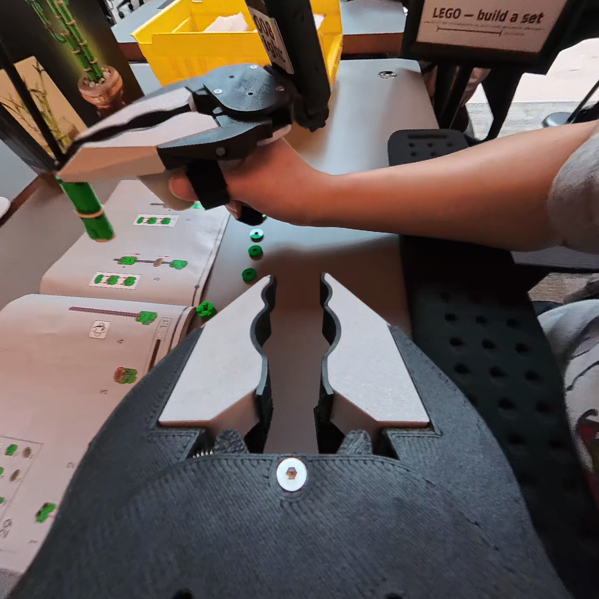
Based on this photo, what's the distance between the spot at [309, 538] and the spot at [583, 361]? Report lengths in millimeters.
256 mm
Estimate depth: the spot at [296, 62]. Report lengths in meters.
0.163 m
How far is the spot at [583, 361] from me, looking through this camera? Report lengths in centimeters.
18.8 cm
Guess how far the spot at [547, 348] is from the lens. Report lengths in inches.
7.6 in
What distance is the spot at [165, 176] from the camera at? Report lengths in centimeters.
17.6 cm
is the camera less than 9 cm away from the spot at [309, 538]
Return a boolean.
true
